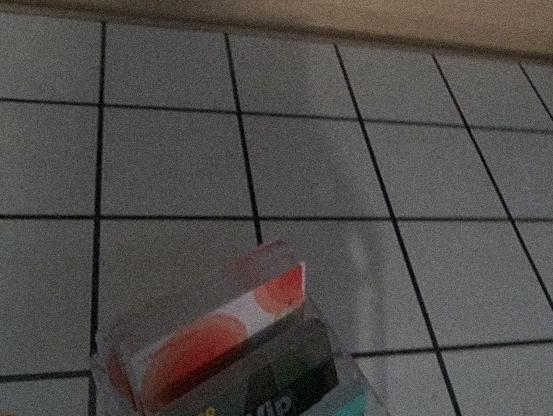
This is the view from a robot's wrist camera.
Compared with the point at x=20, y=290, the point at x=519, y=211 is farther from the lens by 12 centimeters.
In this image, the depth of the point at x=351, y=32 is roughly 54 centimeters.
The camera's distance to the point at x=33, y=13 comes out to 45 centimeters.
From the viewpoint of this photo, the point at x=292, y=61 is 48 centimeters away.
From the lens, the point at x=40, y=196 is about 34 centimeters away.
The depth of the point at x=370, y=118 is 45 centimeters.
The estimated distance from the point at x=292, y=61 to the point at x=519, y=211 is 22 centimeters.
